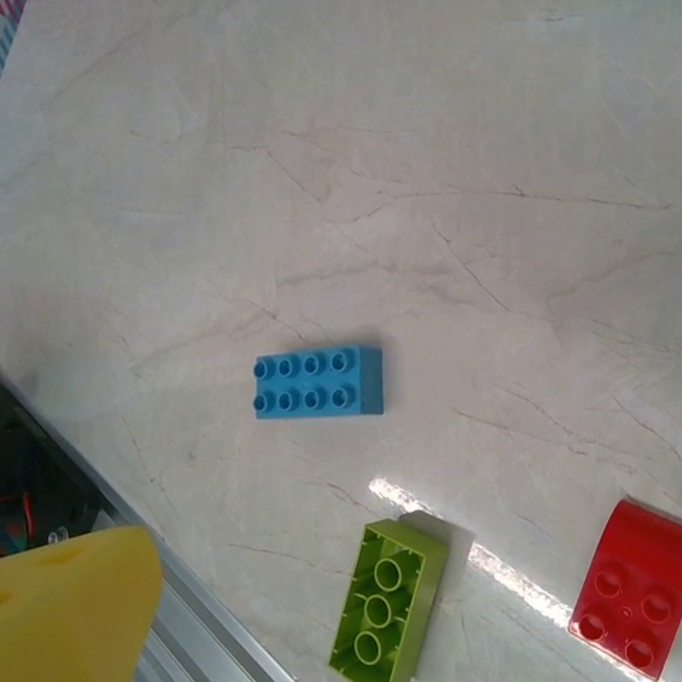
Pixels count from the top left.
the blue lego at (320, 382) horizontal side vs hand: Left
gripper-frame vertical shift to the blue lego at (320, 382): Down by 60 millimeters
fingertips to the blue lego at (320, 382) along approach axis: 158 millimeters
